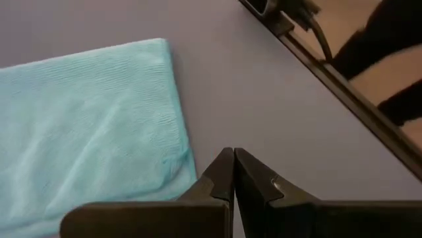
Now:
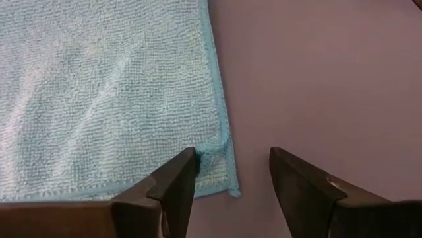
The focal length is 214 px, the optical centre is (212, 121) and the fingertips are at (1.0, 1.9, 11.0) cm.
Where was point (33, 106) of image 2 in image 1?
[43, 145]
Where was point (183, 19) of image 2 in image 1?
[156, 79]
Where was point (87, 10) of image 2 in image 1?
[87, 76]
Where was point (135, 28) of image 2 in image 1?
[122, 86]
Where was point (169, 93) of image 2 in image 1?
[147, 128]
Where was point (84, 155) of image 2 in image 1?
[83, 177]
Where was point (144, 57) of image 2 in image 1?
[129, 105]
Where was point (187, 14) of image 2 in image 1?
[158, 76]
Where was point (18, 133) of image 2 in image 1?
[30, 167]
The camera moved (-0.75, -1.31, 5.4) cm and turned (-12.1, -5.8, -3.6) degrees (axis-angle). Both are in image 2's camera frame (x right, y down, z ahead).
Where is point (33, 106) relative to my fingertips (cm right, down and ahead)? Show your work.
In image 1: (43, 145)
Lens distortion: small
Without the rotation = (43, 145) rotated by (12.1, 5.8, 3.6) degrees = (75, 90)
Shift in x = 75 - 33 = 42 px
Pixels from centre = 75 - 212 = -137 px
Depth = (focal length * move right - pixels from centre * move ahead) / shift = (214 * (-0.75) - (-137) * 5.4) / 42 = (-160.5 - (-739.8)) / 42 = 579.3 / 42 = 13.8 cm
Right of the camera ~ -11.7 cm
Down from the camera ~ -1.0 cm
Offset = (right, down, depth) - fingertips = (-11.7, -1.0, 13.8) - (1.0, 1.9, 11.0) = (-12.7, -2.9, 2.8) cm
Between the fingers? no
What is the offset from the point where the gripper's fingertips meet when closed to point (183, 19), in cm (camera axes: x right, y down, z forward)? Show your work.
In image 1: (156, 79)
Lens distortion: small, but the parallax is too slight for a reliable depth
Depth ~ 13.6 cm
Right of the camera = (x - centre x) * depth / focal length = (183 - 212) * 13.6 / 214 = -1.8 cm
Down from the camera = (y - centre y) * depth / focal length = (19 - 121) * 13.6 / 214 = -6.5 cm
Offset = (right, down, depth) - fingertips = (-1.8, -6.5, 13.6) - (1.0, 1.9, 11.0) = (-2.8, -8.4, 2.6) cm
Between the fingers? no
